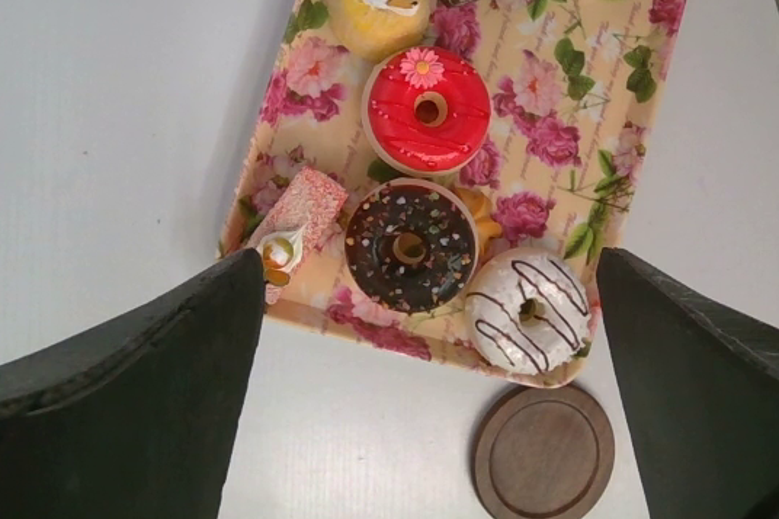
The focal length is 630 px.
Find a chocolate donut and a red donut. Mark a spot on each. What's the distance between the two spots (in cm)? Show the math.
Chocolate donut: pixel (410, 236), depth ≈ 32.7 cm
Red donut: pixel (428, 99), depth ≈ 33.3 cm
Offset across the image ≈ 7.3 cm
Depth offset = 33.3 - 32.7 = 0.6 cm
Distance = √(offset across the image² + depth offset²) = √(7.3² + 0.6²) = 7.3 cm
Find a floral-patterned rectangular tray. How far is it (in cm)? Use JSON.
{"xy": [568, 47], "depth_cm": 36.9}
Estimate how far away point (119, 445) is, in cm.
8.0
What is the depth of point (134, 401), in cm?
8.4
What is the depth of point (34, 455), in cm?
6.3
